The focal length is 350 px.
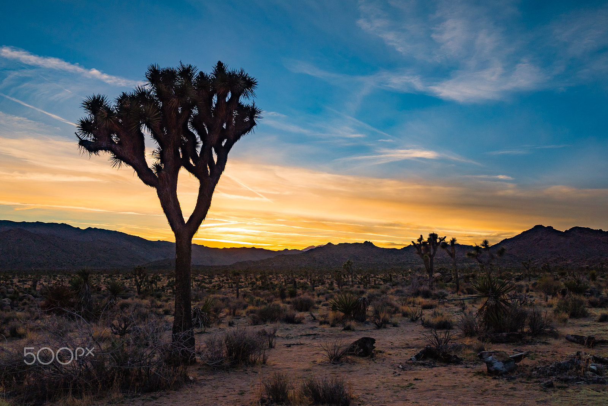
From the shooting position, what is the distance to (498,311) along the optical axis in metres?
11.1

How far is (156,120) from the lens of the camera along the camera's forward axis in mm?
9531

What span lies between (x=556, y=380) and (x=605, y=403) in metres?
1.35

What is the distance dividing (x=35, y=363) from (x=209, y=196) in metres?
5.25

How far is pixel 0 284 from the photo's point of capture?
34.3 metres

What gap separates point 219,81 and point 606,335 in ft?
45.7

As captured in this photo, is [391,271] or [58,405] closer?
[58,405]

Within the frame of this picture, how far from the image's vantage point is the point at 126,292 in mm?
26484

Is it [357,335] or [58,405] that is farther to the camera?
[357,335]

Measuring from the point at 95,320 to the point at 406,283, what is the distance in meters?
29.9

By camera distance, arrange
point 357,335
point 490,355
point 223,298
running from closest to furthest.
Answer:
1. point 490,355
2. point 357,335
3. point 223,298

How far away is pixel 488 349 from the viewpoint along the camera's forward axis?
977 centimetres

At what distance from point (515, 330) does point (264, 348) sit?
7784mm

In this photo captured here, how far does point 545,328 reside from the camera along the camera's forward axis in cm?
1104

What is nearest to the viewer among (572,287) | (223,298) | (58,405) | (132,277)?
(58,405)

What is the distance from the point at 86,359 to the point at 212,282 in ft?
132

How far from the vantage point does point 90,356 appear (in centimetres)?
688

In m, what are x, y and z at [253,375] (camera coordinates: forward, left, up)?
(8.64, 1.26, -4.26)

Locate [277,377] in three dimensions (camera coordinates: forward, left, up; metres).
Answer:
(7.24, 0.54, -3.61)

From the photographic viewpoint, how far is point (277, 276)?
55.3 m

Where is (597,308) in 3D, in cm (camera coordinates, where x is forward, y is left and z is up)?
(1639, -1378, -496)

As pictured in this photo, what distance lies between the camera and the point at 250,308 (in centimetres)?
2009

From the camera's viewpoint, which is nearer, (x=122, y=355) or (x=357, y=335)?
(x=122, y=355)
